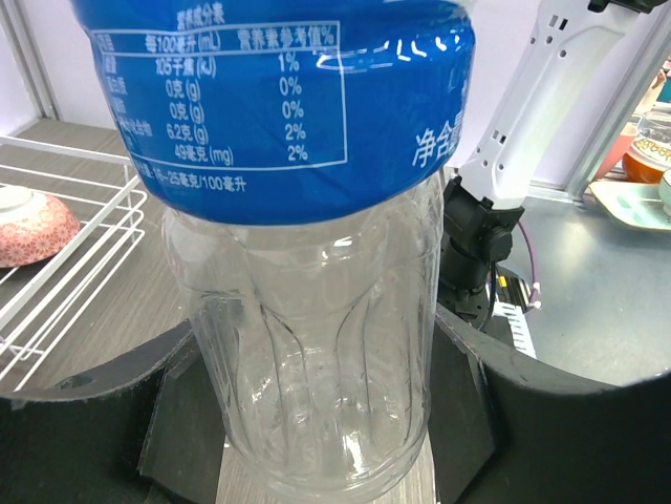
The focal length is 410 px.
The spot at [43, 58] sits 0.73 m from the camera.
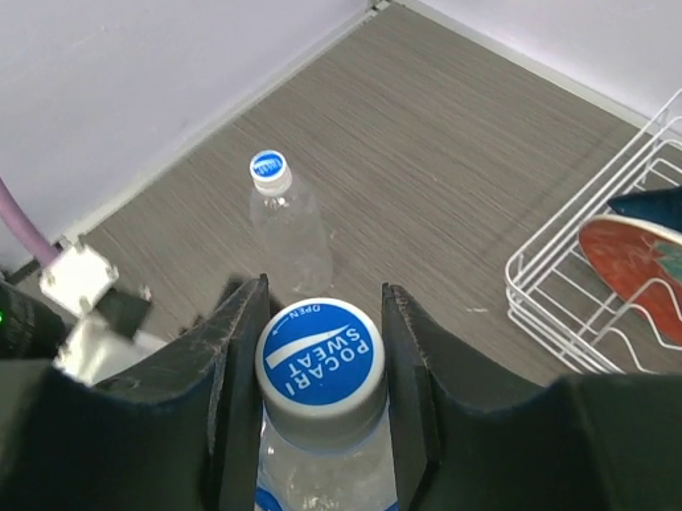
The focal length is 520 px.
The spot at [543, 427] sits 0.04 m from the camera.
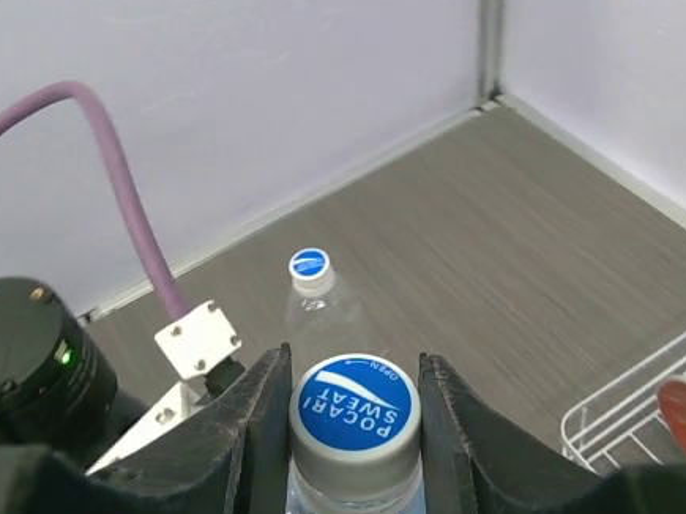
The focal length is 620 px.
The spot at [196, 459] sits 0.08 m from the camera.
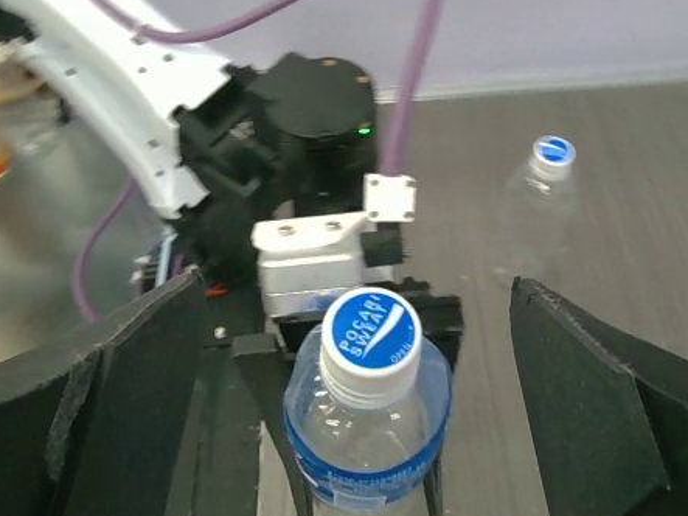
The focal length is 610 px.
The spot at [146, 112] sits 0.39 m from the camera.
